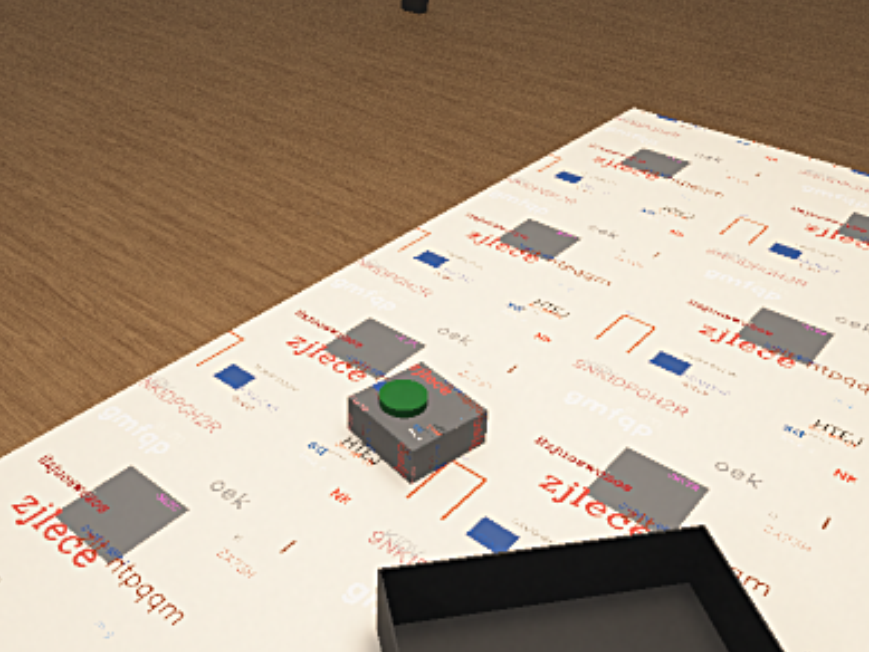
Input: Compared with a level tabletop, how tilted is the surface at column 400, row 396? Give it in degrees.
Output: 1
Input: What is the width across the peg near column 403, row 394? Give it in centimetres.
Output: 3.1
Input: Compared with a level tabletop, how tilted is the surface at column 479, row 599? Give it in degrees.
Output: 90
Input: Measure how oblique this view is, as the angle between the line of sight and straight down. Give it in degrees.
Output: 56
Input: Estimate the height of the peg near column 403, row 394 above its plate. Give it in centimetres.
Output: 0.6
